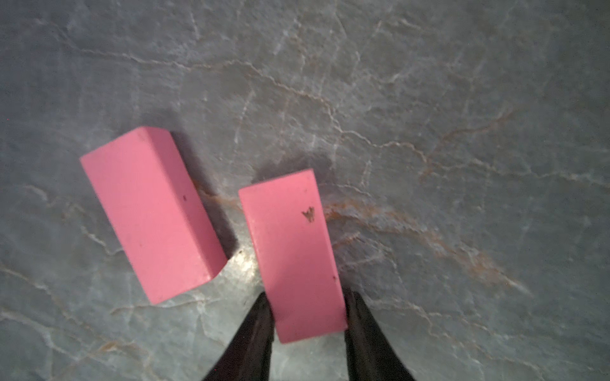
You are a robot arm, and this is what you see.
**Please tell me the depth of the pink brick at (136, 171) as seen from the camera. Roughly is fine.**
0.08 m

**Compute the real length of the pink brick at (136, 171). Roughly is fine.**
0.06 m

